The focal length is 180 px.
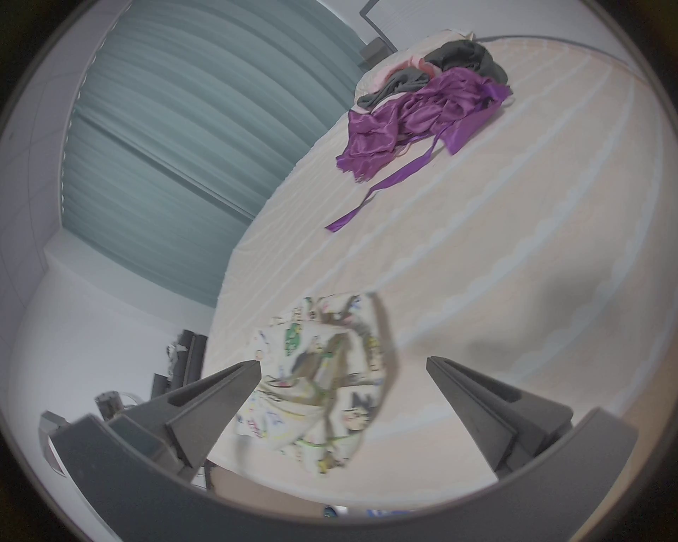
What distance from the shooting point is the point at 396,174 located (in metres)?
0.271

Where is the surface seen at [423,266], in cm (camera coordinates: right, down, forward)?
(9.4, -0.6, 19.1)

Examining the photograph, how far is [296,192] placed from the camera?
737mm

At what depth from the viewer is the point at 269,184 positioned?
1440mm

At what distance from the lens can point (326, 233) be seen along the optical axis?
0.377 metres

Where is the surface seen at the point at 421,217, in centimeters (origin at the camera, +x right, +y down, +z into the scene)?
(10.7, -7.1, 21.9)

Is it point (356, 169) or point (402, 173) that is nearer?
point (402, 173)

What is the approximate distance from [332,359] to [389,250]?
153mm

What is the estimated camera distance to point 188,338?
181.6cm

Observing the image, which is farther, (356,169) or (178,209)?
(178,209)

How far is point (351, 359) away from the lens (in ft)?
0.608

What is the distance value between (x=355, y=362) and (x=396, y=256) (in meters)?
0.135

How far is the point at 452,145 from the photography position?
0.690 ft

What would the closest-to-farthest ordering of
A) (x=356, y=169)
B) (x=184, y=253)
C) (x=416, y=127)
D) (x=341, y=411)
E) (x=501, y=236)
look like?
(x=501, y=236)
(x=341, y=411)
(x=416, y=127)
(x=356, y=169)
(x=184, y=253)

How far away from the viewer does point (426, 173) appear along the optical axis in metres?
0.242

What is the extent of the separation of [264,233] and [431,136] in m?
0.761

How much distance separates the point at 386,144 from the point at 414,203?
0.154m

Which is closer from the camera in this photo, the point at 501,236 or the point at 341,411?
the point at 501,236

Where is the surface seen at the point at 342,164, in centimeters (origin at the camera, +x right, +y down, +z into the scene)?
(1.1, -26.8, 41.6)

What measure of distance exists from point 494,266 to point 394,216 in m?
0.153

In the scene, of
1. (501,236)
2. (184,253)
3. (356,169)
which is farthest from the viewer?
(184,253)

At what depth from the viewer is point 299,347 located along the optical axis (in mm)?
224

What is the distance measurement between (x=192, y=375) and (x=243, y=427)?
2248 mm
